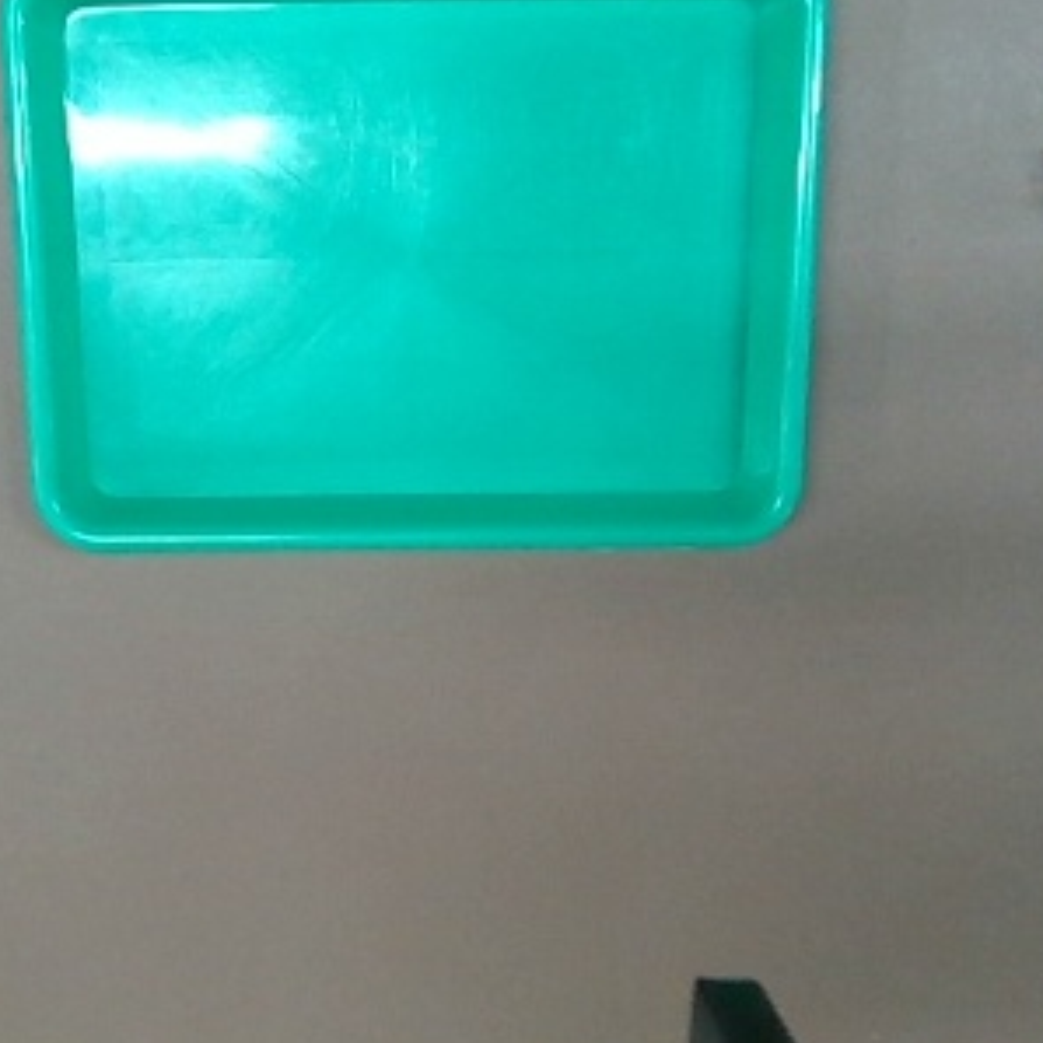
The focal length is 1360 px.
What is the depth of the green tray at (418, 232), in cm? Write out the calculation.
Real size ≈ 33.7 cm
Opposite edges: (19, 251), (813, 238)
Size in the image = √((813 − 19)² + (251 − 238)²) = 794 px
Distance from the camera = focal length × real size / size in the image = 1360 × 33.7 / 794 = 57.7 cm
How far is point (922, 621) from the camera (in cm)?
63.5
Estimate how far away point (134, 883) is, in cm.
66.9
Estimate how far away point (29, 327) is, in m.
0.583
